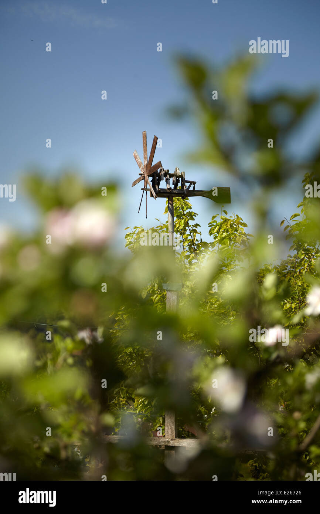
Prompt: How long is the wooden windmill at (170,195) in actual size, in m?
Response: 2.99 metres.

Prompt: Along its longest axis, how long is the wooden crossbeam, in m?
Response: I'd put the wooden crossbeam at 1.44 metres.

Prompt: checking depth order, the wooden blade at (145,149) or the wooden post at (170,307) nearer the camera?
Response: Pretty sure it's the wooden post.

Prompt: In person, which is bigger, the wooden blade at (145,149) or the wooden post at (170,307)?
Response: my pick is the wooden post

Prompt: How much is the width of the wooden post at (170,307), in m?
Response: About 0.08 metres.

